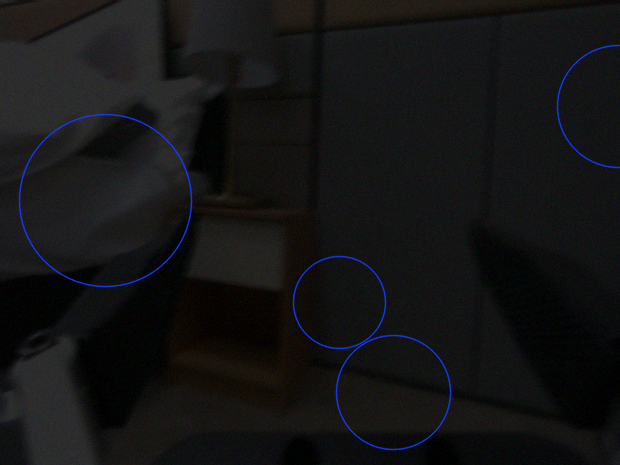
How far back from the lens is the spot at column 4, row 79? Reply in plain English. That's 630 millimeters.
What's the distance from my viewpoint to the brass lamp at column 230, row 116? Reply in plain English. Roughly 1019 millimeters from the viewpoint.
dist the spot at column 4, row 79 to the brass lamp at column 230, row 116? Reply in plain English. Estimated: 533 millimeters.
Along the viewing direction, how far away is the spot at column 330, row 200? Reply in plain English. 1100 millimeters, roughly.
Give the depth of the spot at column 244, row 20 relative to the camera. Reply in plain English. Its depth is about 884 millimeters.
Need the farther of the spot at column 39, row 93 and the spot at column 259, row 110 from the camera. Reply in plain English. Probably the spot at column 259, row 110.
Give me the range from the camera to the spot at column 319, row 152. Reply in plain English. Its depth is about 1103 millimeters.
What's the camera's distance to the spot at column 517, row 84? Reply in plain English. Its depth is about 904 millimeters.
